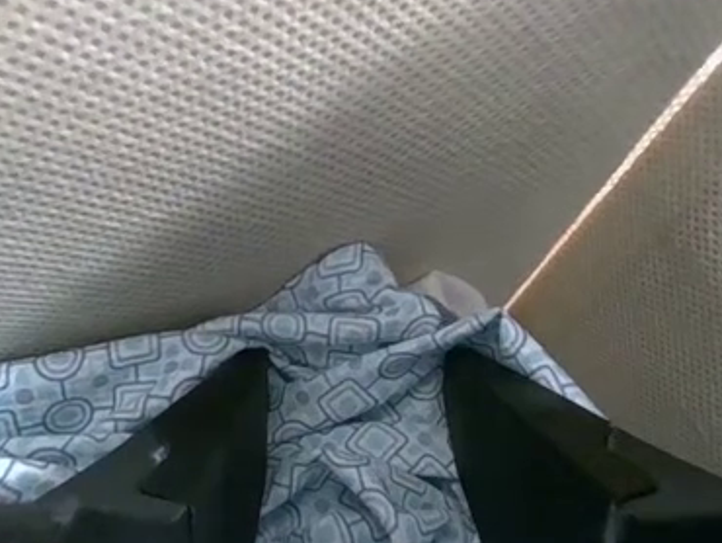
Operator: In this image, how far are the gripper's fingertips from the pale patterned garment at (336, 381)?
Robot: 6mm, roughly.
